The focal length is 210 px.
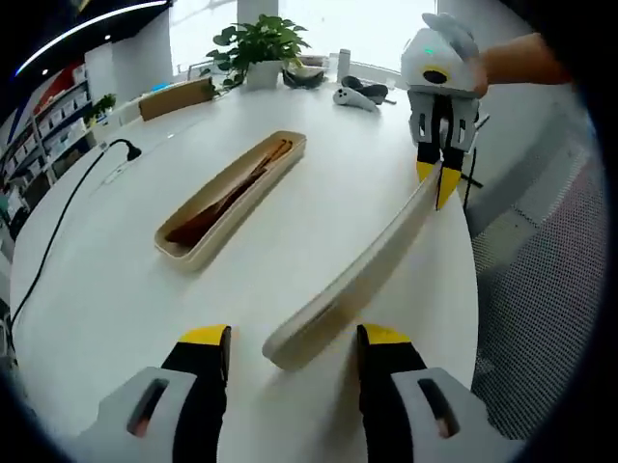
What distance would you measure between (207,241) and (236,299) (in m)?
0.05

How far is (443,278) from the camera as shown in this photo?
15.1 cm

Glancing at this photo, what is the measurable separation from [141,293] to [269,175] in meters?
0.18

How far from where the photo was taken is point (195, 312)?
5.27 inches

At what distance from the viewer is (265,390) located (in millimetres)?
101

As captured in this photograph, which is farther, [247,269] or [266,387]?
[247,269]

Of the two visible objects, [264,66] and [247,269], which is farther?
[264,66]

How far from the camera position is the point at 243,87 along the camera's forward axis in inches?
28.18

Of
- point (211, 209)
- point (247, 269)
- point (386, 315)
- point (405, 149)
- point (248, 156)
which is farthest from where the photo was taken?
point (405, 149)

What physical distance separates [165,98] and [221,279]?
78.5 cm

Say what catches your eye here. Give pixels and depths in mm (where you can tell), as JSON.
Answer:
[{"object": "white table", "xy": [116, 289]}, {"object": "black cable", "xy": [59, 227]}, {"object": "cutlery case", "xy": [232, 198], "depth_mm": 195}]

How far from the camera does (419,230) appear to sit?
0.18 meters

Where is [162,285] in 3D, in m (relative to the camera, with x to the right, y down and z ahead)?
(-0.125, 0.046, 0.147)

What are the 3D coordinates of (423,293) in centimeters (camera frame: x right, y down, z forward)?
(9.9, 5.0, 14.3)

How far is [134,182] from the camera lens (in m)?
0.26

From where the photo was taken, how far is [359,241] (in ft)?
0.59

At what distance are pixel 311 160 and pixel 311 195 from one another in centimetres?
7.7

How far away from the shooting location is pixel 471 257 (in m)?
0.16
